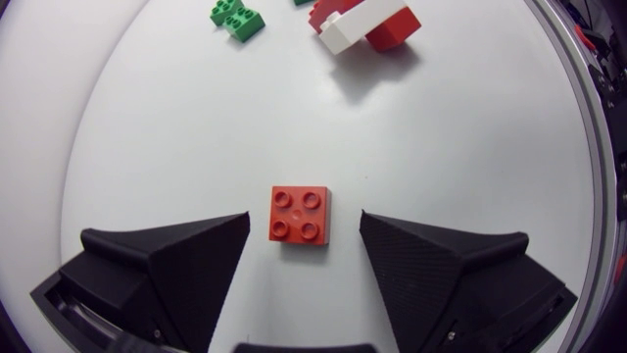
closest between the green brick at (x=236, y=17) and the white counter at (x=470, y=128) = white counter
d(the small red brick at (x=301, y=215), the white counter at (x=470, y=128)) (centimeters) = 13
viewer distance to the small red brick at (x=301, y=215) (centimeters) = 12
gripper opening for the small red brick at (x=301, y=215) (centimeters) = 3
